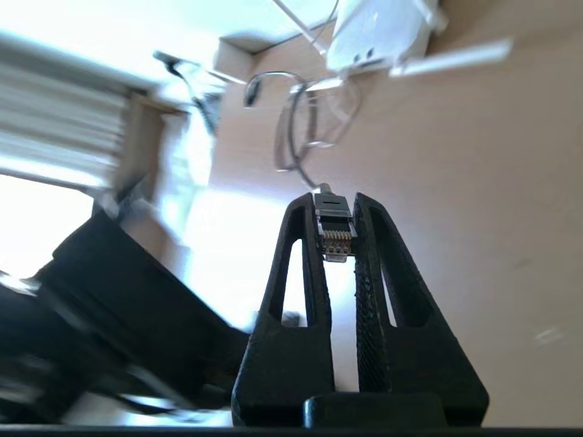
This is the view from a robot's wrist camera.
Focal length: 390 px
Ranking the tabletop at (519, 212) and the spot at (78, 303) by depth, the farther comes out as the tabletop at (519, 212).
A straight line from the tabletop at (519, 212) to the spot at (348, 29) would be 0.391m long.
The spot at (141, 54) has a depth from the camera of 1.273m.
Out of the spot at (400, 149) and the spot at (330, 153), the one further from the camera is the spot at (330, 153).
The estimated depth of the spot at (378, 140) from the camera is 0.539m.
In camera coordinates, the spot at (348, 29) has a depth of 0.595m.
